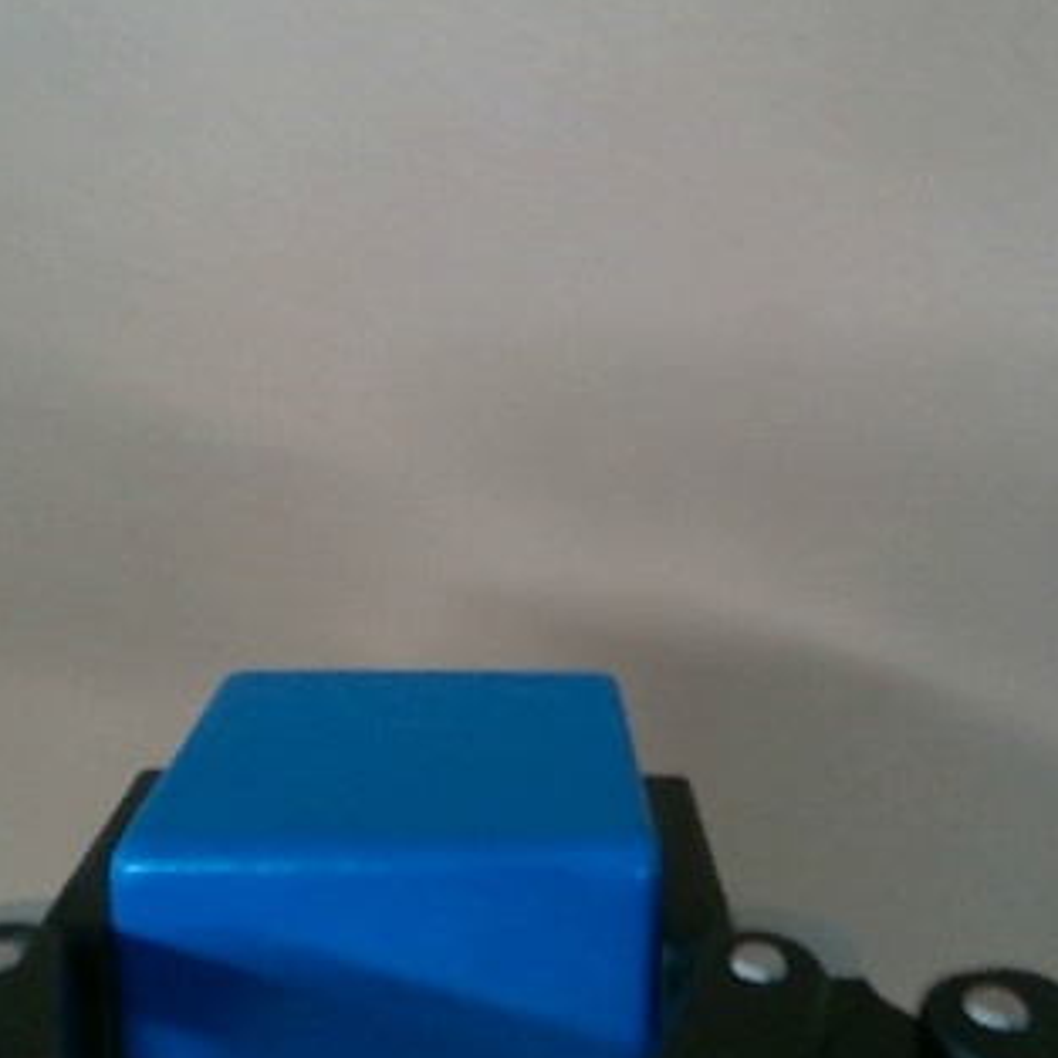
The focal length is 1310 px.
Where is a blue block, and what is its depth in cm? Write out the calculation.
Pixel: (383, 887)
Endpoints: (113, 924), (657, 924)
Apparent span = 657 - 113 = 544 px
Actual span: about 4.9 cm
Distance = focal length * actual span / apparent span = 1310 * 4.9 / 544 = 11.8 cm
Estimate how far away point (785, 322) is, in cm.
23.9
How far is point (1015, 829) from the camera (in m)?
0.251
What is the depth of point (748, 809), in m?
0.257
